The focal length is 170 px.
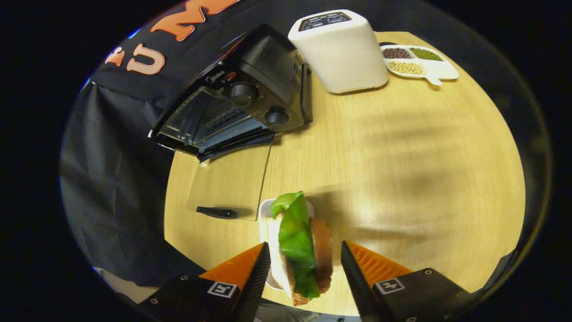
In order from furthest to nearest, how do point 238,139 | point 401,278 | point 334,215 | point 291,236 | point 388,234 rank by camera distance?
point 238,139 → point 334,215 → point 388,234 → point 291,236 → point 401,278

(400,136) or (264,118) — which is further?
(264,118)

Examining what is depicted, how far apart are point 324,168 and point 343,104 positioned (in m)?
0.138

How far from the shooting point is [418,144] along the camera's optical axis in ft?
0.614

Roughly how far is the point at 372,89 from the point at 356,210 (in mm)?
237

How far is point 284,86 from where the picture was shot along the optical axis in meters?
0.238

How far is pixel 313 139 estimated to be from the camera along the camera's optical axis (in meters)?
0.285

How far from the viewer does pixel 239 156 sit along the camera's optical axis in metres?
0.378

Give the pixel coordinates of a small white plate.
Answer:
[265, 217]

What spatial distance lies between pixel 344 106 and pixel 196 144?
372 millimetres

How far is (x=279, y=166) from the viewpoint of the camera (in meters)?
0.308

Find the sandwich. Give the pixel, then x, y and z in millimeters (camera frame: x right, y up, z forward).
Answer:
(305, 252), at (13, -77, 106)

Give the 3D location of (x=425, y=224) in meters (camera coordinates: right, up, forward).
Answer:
(0.187, -0.094, 0.153)

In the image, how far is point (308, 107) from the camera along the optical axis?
0.292 meters

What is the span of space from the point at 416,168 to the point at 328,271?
0.625 ft

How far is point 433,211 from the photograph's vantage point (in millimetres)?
151

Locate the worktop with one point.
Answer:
(404, 165)

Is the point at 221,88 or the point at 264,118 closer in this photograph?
the point at 221,88

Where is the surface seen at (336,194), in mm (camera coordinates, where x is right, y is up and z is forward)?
(75, -56, 239)

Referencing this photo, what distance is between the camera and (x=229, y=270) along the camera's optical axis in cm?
8.6
